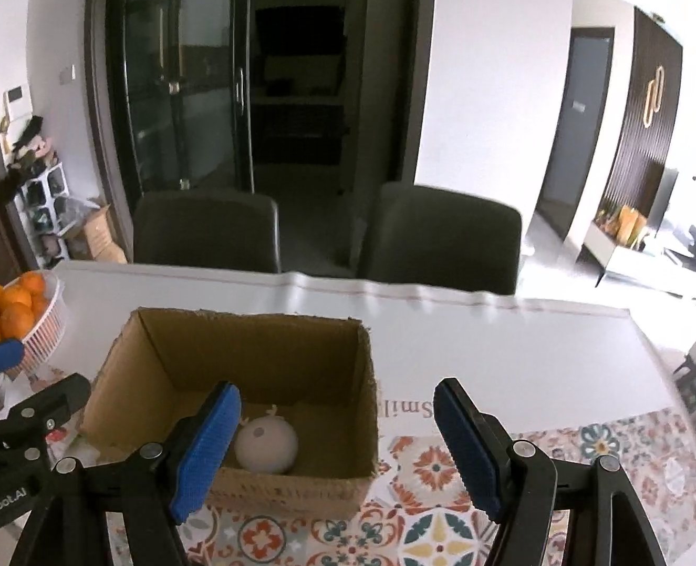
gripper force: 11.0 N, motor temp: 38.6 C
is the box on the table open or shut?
open at the top
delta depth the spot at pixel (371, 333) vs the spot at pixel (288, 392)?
Approximately 14.4 centimeters.
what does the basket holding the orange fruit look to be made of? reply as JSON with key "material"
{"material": "plastic"}
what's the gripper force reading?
The gripper force reads 11.0 N.
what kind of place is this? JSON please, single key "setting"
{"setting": "home interior"}
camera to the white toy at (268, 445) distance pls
Approximately 28.5 centimeters.
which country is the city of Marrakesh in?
Marrakesh is in Morocco.
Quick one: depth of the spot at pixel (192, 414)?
Approximately 33.6 centimeters.
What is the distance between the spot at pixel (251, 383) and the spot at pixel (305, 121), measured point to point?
Approximately 306.7 centimeters.
